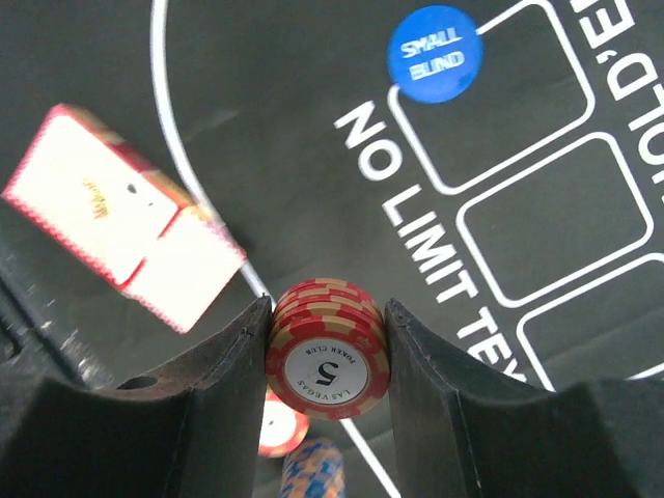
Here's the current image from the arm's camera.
The estimated depth of the blue disc near (434,54) from the camera is 0.216 m.
Seen from the camera, the cards near (125,233) lies at a depth of 0.236 m.
Point (425,236) is at a depth of 0.242 m.
When point (526,306) and point (453,27) are compared by camera distance, the farther is point (526,306).
From the mat near (259,104) to the blue disc near (434,54) it is 0.100 m.
From where the picture was taken, the mat near (259,104) is about 0.233 m away.
